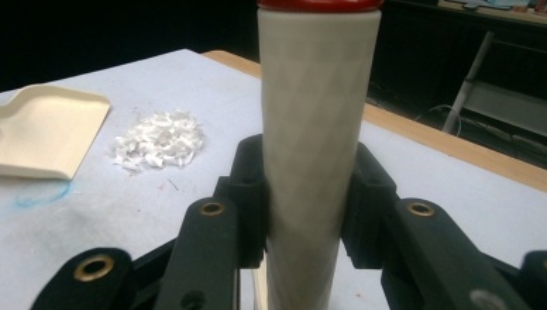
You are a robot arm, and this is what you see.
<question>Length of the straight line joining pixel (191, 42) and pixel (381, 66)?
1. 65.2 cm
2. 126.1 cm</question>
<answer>2</answer>
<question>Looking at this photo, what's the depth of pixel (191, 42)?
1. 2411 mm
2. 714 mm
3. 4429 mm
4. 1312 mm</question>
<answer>4</answer>
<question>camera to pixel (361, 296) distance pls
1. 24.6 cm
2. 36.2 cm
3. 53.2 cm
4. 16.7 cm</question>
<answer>1</answer>
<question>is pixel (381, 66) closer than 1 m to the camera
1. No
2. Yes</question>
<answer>1</answer>
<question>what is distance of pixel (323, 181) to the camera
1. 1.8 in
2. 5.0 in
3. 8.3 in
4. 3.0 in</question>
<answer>4</answer>
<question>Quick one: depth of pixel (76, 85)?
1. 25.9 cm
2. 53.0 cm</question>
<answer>2</answer>
